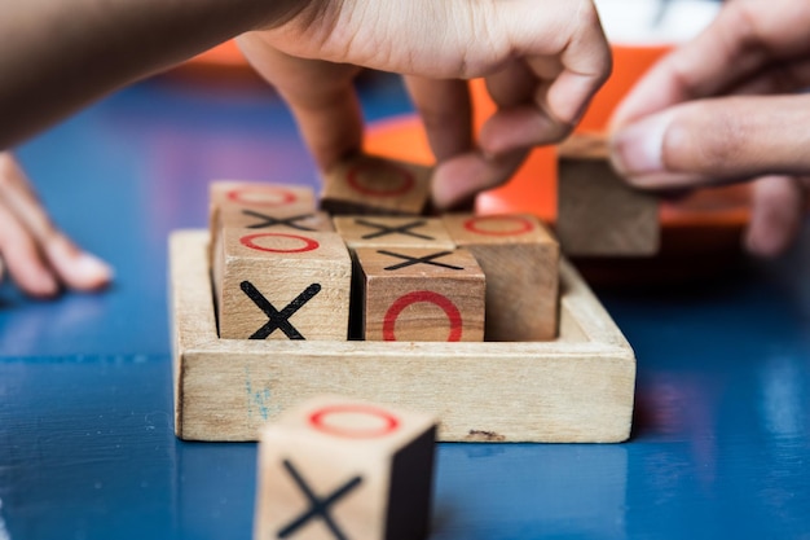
What distance separates the block with red o near (282, 285) from the camera?
A: 37.1cm
B: 57.0cm
A: 37.1cm
What's the minimum gripper opening that fits around the block with red o near (282, 285)?
A: 3.3cm
B: 6.5cm
A: 3.3cm
